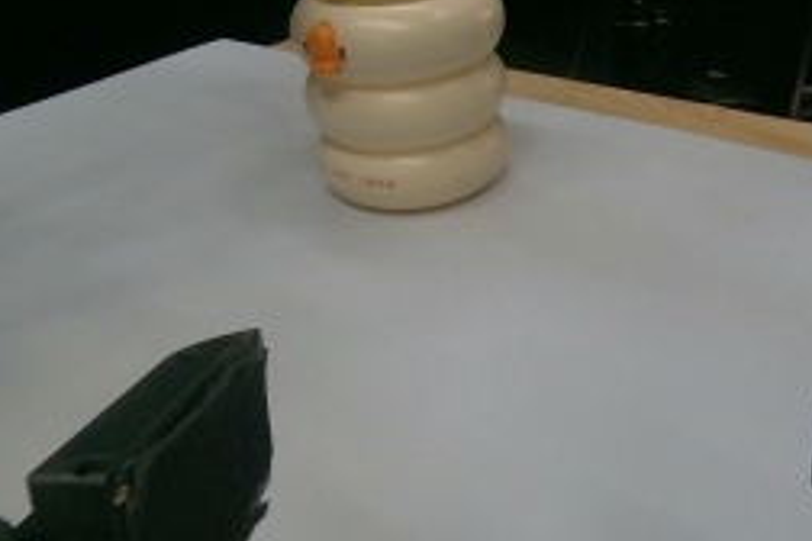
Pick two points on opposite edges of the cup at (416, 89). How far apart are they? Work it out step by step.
Physical size ≈ 9.5 cm
Edge pixels: (308, 92), (505, 87)
Apparent size = √((505 − 308)² + (92 − 87)²) = 197 px
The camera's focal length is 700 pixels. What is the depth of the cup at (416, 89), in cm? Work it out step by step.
Depth = focal length × physical size / apparent size = 700 × 9.5 / 197 = 33.8 cm
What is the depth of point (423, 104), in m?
0.321
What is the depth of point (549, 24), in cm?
152.1
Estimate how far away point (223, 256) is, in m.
0.338
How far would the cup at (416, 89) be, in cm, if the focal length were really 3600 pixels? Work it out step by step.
Depth = focal length × physical size / apparent size = 3600 × 9.5 / 197 = 173.6 cm
